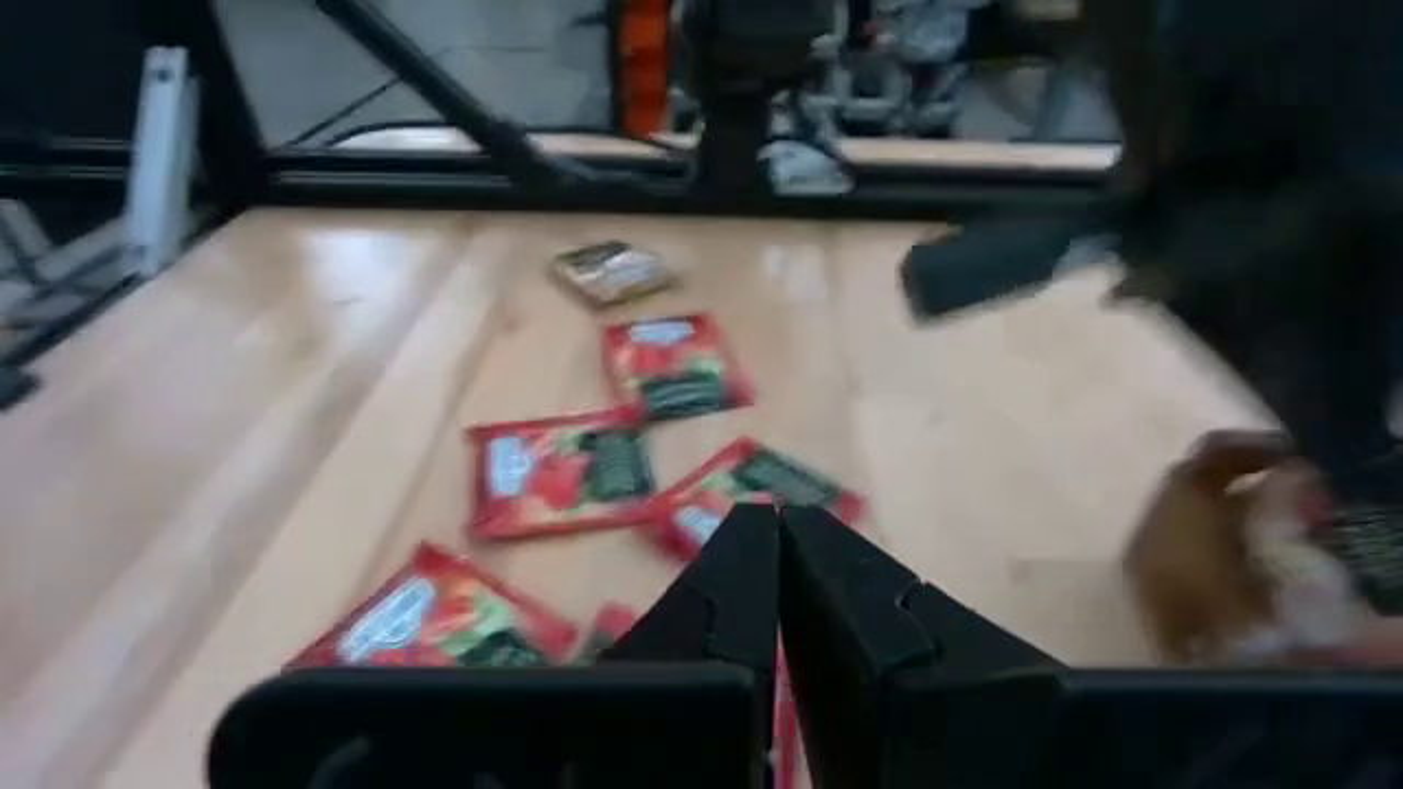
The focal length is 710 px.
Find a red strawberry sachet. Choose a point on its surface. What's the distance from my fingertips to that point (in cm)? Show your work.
Where the fingertips would meet: pixel (774, 517), depth: about 10.9 cm
Red strawberry sachet: pixel (680, 380), depth: about 34.5 cm
Ahead = object depth - fingertip depth = 34.5 - 10.9 = 23.6 cm
Right of the fingertips: about -2.3 cm
Down from the fingertips: about -2.7 cm
Straight-line distance = sqrt(ahead^2 + right^2 + down^2) = sqrt(23.6^2 + (-2.3)^2 + (-2.7)^2) = 23.9 cm
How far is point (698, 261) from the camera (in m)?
0.46
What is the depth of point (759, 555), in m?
0.08
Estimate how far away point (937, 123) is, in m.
1.98
